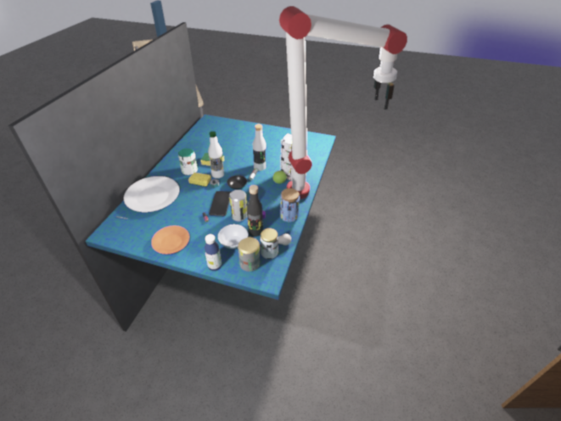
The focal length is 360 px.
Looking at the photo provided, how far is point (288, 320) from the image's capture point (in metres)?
1.98

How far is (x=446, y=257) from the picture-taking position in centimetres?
230.5

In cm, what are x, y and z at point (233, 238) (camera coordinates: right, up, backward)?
(-18.5, -11.1, -141.9)

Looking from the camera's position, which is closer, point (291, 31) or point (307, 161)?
point (291, 31)

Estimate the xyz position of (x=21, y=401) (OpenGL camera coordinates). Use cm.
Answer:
(-119.2, -87.5, -166.4)

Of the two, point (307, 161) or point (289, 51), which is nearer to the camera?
point (289, 51)

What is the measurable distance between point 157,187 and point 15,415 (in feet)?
3.93

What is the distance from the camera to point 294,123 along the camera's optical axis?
1.35 meters

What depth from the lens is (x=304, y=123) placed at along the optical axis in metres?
1.35

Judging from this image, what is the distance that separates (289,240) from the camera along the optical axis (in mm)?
1383

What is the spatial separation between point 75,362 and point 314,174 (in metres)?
1.50

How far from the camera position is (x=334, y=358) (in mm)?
1834

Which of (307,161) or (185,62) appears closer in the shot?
(307,161)

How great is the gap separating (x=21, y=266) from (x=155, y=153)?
48.36 inches

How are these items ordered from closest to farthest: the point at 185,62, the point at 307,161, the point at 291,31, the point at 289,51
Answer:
the point at 291,31 → the point at 289,51 → the point at 307,161 → the point at 185,62

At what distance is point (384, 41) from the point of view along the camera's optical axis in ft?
4.02

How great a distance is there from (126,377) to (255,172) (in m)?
1.17

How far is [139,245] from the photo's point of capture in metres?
1.39

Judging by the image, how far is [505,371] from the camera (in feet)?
5.93

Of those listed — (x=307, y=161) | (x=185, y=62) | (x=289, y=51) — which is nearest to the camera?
(x=289, y=51)

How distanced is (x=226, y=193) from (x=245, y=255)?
44.4cm

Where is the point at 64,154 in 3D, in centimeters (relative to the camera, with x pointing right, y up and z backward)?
(-77.1, 19.8, -125.1)

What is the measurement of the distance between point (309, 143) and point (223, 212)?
671 mm
